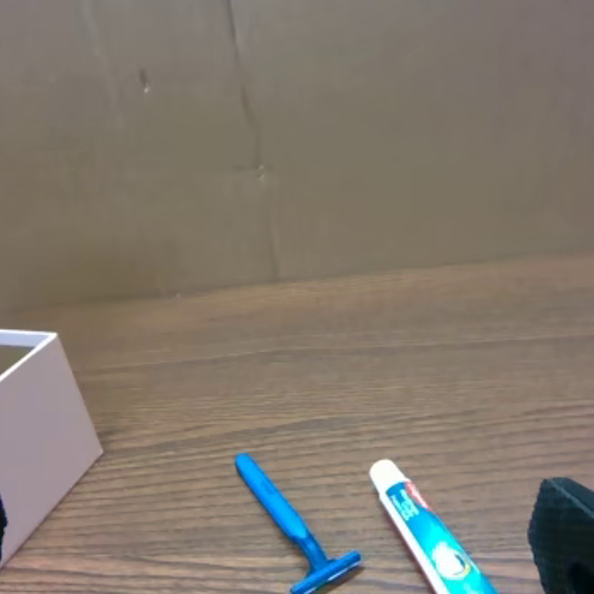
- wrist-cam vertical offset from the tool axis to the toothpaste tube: Down by 15 cm.
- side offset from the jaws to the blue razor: Right by 3 cm.
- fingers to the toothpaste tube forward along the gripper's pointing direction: 10 cm.
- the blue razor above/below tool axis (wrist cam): Down by 17 cm.
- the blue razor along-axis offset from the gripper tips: 13 cm.
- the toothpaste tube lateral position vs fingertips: Right by 9 cm.
